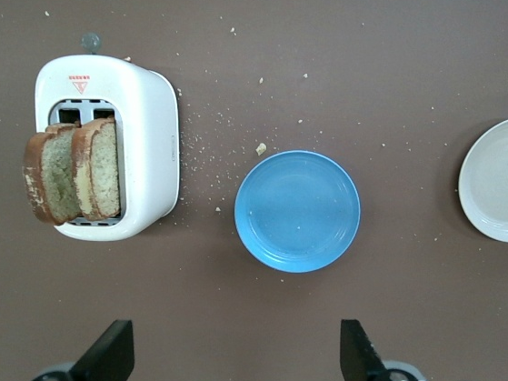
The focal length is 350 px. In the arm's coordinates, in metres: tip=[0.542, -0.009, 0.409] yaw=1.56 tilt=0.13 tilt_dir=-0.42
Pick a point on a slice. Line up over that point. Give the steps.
Slice: at (94, 154)
Where the gripper would land: (266, 180)
Offset right in the image ≈ -0.168 m
Offset up in the image ≈ 0.064 m
Image right, in the arm's axes = (cos(yaw), sin(yaw)) = (cos(1.56), sin(1.56)) = (0.011, 1.000)
Image up, in the arm's axes = (-sin(yaw), cos(yaw)) = (-1.000, 0.011)
Move = offset right · image right + offset up · image up = -0.168 · (0.011, 1.000) + 0.064 · (-1.000, 0.011) = (-0.066, -0.167) m
Goal = tip + move = (0.542, -0.009) + (-0.066, -0.167) = (0.476, -0.176) m
Distance to move = √((-0.066)² + (-0.167)²) = 0.180 m
Lined up before moving (within 0.02 m)? 0.180 ≥ 0.02, so no
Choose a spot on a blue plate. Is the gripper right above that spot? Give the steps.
Blue plate: at (298, 201)
Where the gripper would land: (266, 180)
Offset right in the image ≈ 0.050 m
Offset up in the image ≈ -0.036 m
Image right, in the arm's axes = (cos(yaw), sin(yaw)) = (cos(1.56), sin(1.56)) = (0.011, 1.000)
Image up, in the arm's axes = (-sin(yaw), cos(yaw)) = (-1.000, 0.011)
Move = offset right · image right + offset up · image up = 0.050 · (0.011, 1.000) + (-0.036) · (-1.000, 0.011) = (0.037, 0.050) m
Goal = tip + move = (0.542, -0.009) + (0.037, 0.050) = (0.579, 0.041) m
Distance to move = √(0.037² + 0.050²) = 0.062 m
Lined up (within 0.02 m)? 0.062 ≥ 0.02, so no
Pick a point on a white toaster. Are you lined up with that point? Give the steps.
White toaster: at (84, 89)
Where the gripper would land: (266, 180)
Offset right in the image ≈ -0.199 m
Offset up in the image ≈ 0.133 m
Image right, in the arm's axes = (cos(yaw), sin(yaw)) = (cos(1.56), sin(1.56)) = (0.011, 1.000)
Image up, in the arm's axes = (-sin(yaw), cos(yaw)) = (-1.000, 0.011)
Move = offset right · image right + offset up · image up = -0.199 · (0.011, 1.000) + 0.133 · (-1.000, 0.011) = (-0.135, -0.198) m
Goal = tip + move = (0.542, -0.009) + (-0.135, -0.198) = (0.407, -0.207) m
Distance to move = √((-0.135)² + (-0.198)²) = 0.240 m
Lined up (within 0.02 m)? 0.240 ≥ 0.02, so no
